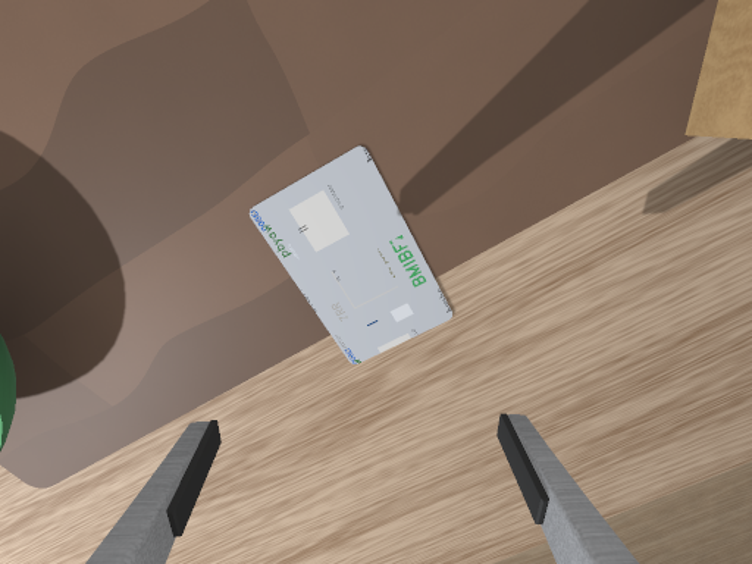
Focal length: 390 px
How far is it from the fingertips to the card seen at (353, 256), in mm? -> 72 mm
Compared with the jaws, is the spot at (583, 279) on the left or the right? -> right
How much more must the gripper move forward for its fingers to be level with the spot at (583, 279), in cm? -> 6.4 cm
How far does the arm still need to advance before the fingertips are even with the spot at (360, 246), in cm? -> 6.4 cm
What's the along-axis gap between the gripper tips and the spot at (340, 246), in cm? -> 6.4 cm
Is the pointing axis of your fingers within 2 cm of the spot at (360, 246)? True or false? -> false
